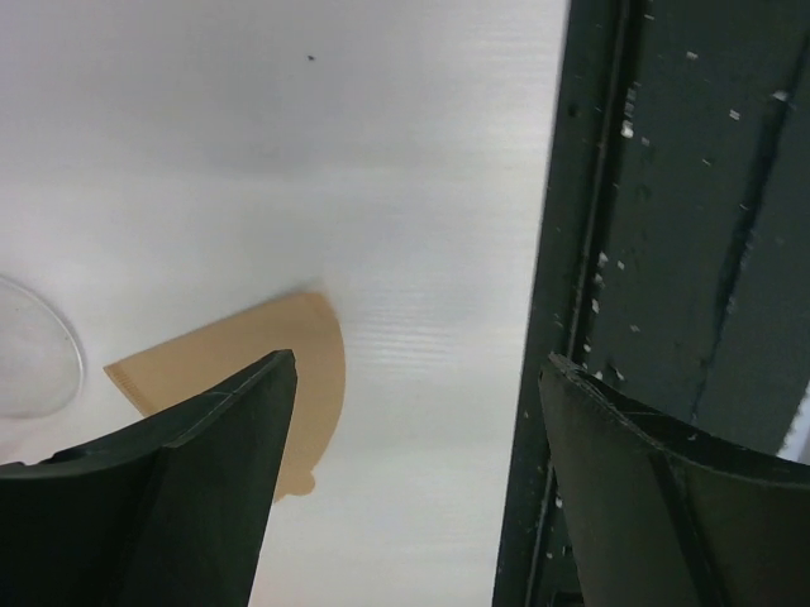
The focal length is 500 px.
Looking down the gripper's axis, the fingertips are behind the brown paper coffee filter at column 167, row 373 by 0.045 m.
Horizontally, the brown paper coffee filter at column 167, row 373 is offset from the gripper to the left.
